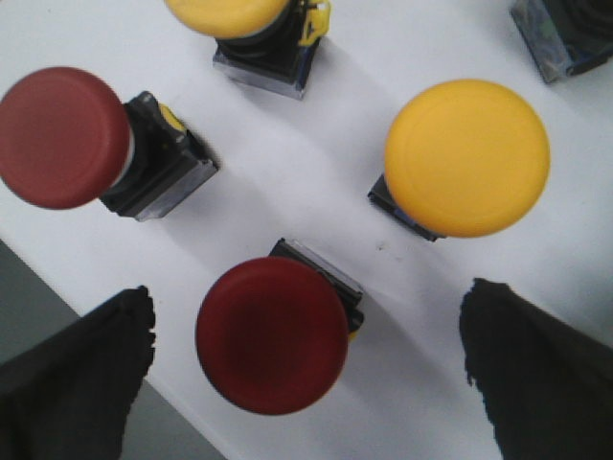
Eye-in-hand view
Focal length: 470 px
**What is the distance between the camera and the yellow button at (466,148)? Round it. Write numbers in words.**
Eleven centimetres

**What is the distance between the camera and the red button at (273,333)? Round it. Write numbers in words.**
Eleven centimetres

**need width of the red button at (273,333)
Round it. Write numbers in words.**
Four centimetres

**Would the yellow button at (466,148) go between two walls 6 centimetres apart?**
Yes

